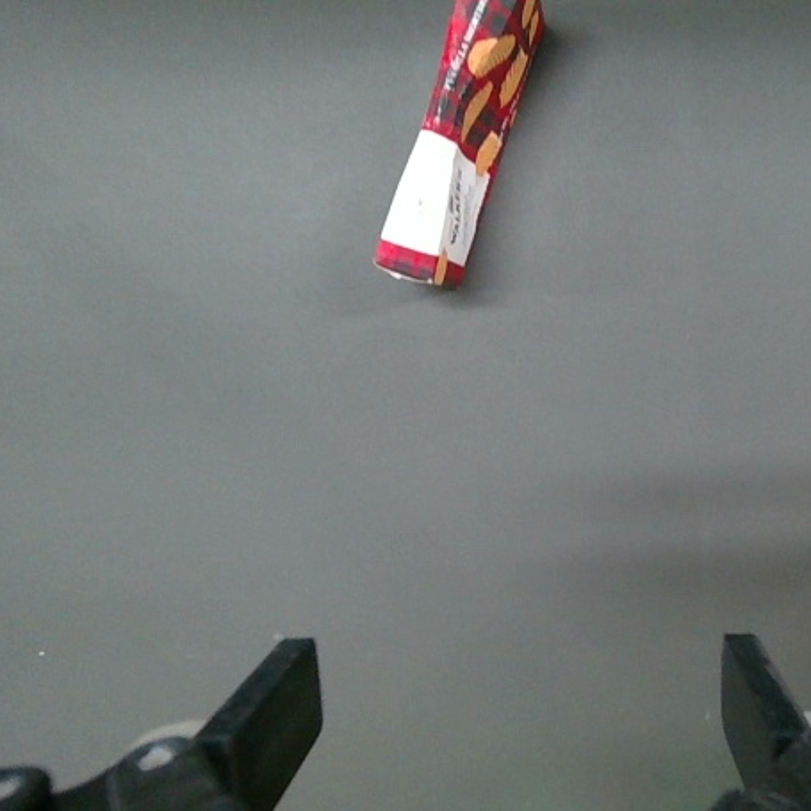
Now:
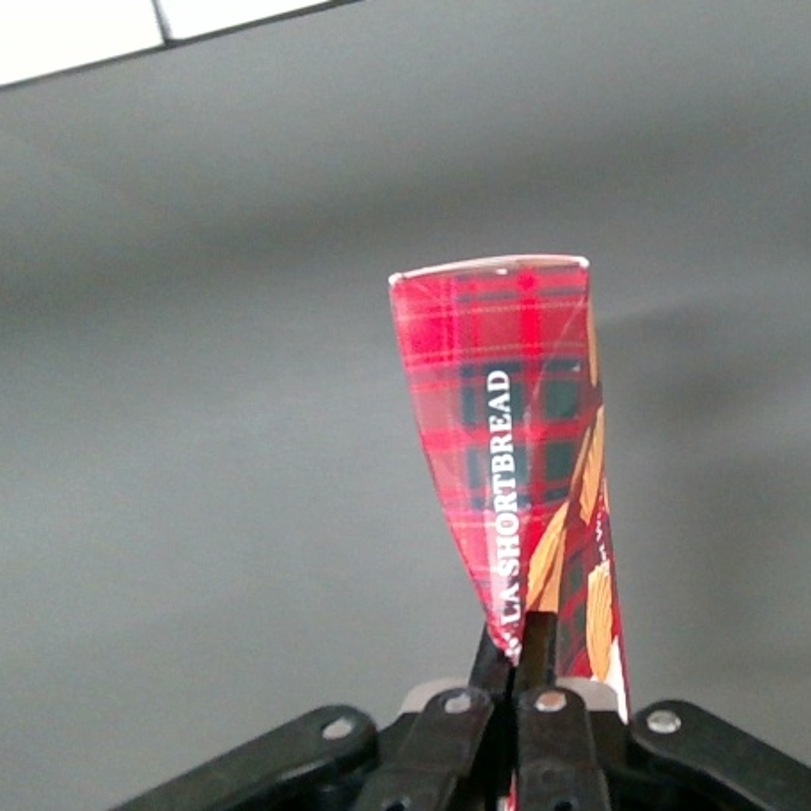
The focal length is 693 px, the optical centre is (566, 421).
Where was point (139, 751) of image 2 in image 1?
[279, 317]
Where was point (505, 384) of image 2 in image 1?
out of view
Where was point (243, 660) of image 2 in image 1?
[374, 258]
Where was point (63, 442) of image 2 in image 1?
[273, 54]
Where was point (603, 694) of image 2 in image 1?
moved
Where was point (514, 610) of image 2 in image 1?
moved
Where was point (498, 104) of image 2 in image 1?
out of view
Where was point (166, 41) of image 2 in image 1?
out of view
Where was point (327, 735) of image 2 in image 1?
on the gripper
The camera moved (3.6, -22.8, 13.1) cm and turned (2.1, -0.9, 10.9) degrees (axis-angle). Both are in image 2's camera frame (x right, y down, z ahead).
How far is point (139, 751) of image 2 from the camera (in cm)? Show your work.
In image 1: (279, 317)
Lens distortion: small
With the camera's turn undone = (279, 317) rotated by (-2.1, 0.9, -10.9) degrees = (281, 398)
Disparity in y = 398 - 751 = -353 px
Pixels from centre = 398 - 421 = -23 px
Depth = (focal length · move down - pixels from centre · move ahead) / disparity = (693 · (-22.8) - (-23) · 13.1) / (-353) = (-15800.4 - (-301.3)) / (-353) = -15499.1 / (-353) = 43.9 cm
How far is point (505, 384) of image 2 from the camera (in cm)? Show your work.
In image 1: out of view, so can't triangulate
Depth by eye ≈ 14.9 cm
